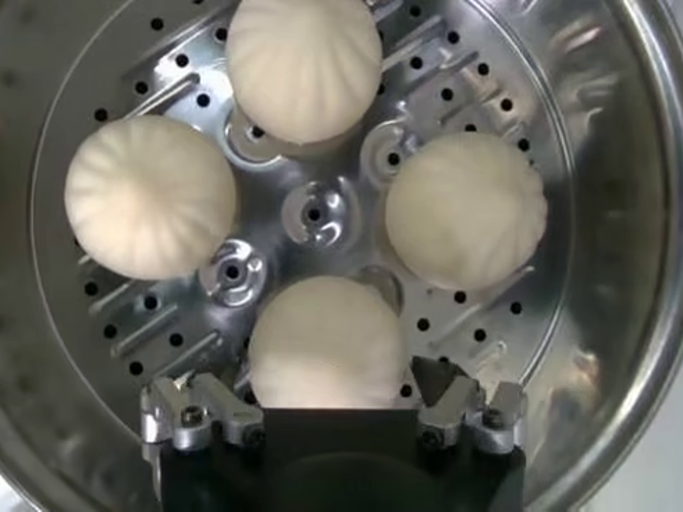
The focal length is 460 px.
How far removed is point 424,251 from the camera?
222 mm

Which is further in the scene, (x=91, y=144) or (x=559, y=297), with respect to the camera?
(x=559, y=297)

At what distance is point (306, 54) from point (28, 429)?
18.8 centimetres

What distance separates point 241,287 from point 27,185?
0.372 ft

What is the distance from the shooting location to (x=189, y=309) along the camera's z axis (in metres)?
0.235

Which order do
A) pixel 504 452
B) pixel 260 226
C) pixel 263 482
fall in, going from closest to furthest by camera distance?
1. pixel 263 482
2. pixel 504 452
3. pixel 260 226

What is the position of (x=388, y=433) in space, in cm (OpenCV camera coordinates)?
(1.5, 5.9, 15.4)

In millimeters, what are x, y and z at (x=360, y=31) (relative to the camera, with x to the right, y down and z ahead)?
(8, -101, 208)

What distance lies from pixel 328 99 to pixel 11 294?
0.166 m

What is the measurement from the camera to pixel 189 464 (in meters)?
0.132

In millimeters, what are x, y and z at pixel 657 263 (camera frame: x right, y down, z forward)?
(124, 3, 191)

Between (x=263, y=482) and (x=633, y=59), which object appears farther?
(x=633, y=59)

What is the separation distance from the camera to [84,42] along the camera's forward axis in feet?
0.713

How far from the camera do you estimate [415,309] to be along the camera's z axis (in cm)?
25.3

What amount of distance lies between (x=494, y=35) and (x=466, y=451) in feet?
0.678

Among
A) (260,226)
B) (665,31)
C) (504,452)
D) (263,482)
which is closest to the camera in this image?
(263,482)

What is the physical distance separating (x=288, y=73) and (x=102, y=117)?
0.107 metres

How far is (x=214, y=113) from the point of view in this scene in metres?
0.238

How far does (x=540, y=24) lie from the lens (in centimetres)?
22.8

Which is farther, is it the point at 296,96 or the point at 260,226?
the point at 260,226

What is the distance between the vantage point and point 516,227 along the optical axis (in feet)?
0.687

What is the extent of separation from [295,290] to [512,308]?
0.122m

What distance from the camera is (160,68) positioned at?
234 millimetres
